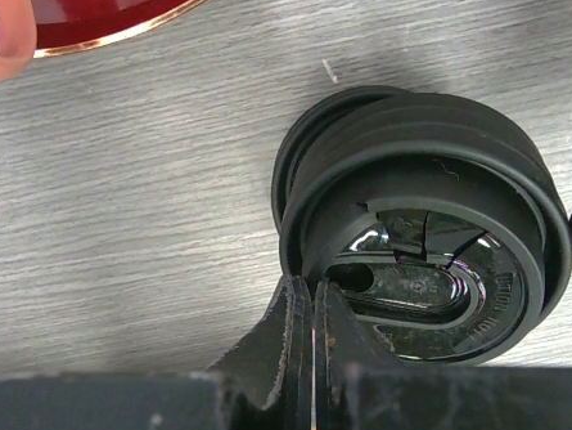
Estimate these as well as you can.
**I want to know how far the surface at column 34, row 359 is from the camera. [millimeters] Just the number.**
268

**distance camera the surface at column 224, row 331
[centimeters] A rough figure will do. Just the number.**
26

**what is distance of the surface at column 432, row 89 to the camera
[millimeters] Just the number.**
213

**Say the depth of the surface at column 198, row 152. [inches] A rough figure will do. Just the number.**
9

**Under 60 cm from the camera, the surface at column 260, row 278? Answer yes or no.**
Yes.

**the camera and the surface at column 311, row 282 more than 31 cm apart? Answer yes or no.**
No.

